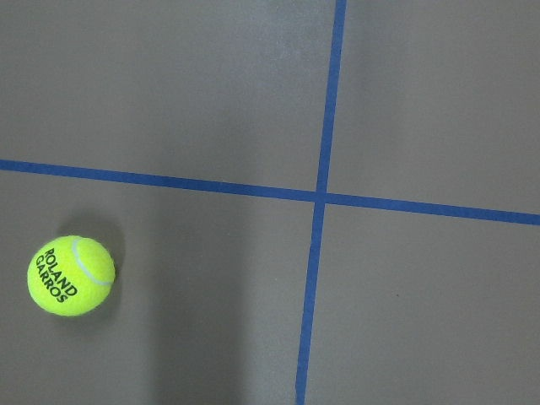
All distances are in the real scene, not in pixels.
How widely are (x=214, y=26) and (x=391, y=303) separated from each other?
1.038 ft

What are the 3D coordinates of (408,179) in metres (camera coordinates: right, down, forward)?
(0.132, -0.021, 0.371)

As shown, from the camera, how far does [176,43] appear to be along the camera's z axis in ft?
1.248

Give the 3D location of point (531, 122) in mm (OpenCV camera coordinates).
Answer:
(249, -75, 369)

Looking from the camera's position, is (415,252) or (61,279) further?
(415,252)

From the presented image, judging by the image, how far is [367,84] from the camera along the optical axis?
374 millimetres

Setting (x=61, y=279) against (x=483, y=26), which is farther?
(x=483, y=26)

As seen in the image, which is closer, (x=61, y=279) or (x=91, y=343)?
(x=61, y=279)

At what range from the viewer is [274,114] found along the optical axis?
0.376 metres

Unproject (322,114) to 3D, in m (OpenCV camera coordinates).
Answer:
(0.051, -0.084, 0.375)

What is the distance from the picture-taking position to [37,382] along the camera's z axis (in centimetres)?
37.8

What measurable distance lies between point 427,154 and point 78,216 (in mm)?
343

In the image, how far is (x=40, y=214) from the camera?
0.381 meters

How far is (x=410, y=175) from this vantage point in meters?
0.371

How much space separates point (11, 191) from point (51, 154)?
54mm

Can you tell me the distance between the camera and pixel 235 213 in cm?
37.5

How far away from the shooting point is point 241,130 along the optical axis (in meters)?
0.377

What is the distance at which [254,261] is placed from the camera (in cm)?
37.4

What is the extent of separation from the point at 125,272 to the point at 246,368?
149mm

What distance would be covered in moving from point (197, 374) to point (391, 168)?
271mm

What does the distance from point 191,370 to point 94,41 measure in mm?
335
